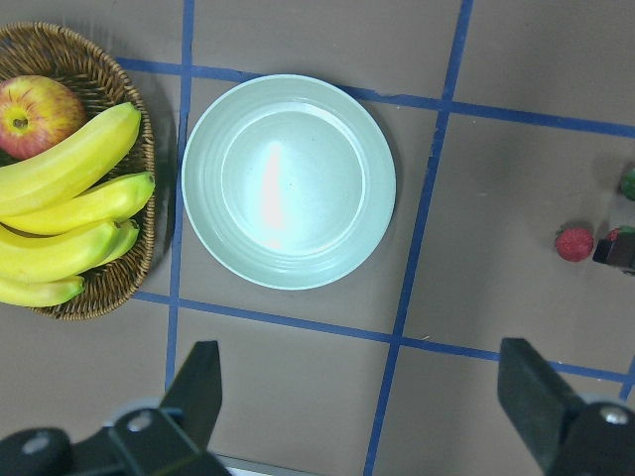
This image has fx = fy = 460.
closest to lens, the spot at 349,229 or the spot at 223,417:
The spot at 349,229
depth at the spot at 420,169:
17 in
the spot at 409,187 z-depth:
17 in
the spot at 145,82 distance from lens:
17 in
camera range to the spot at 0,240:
16 in
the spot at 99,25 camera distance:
17 in
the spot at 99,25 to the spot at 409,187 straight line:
13 in
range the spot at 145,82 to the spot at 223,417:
15 in
